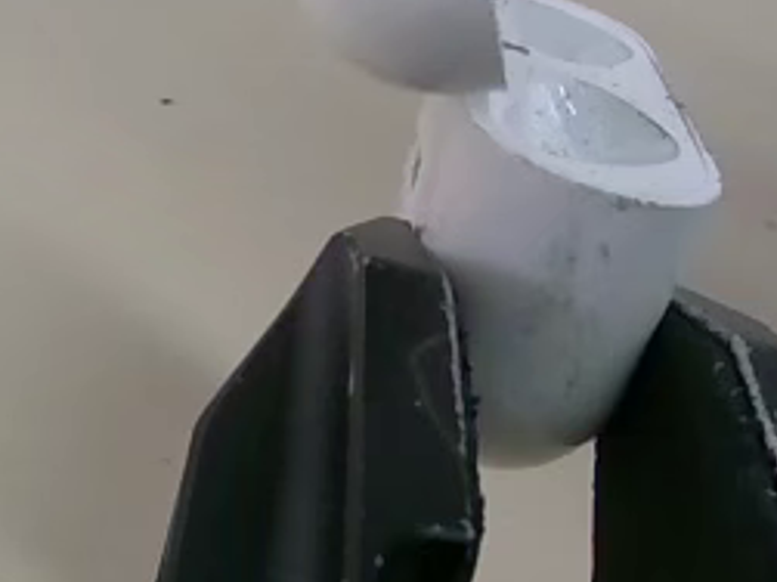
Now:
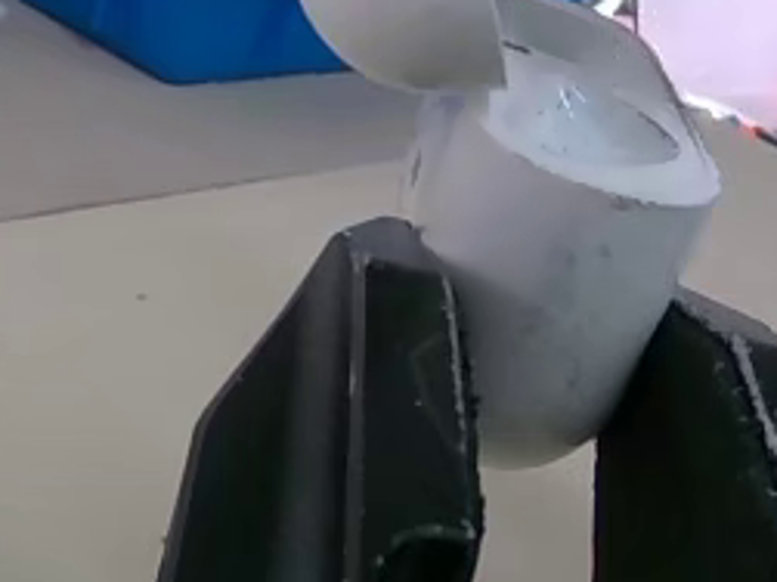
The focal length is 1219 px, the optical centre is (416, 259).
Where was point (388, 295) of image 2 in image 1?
on the gripper
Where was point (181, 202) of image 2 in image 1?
out of view
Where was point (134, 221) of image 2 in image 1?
out of view
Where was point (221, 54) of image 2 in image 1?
out of view
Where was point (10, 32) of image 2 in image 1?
out of view
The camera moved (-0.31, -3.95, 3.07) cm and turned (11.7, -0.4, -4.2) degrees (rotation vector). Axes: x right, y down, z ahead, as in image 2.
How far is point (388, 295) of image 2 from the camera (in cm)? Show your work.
Match in image 1: it moves with the camera, so can't triangulate
Estimated depth ≈ 7.7 cm
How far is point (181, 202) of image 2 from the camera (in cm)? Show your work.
Match in image 1: out of view, so can't triangulate
Estimated depth ≈ 38.0 cm
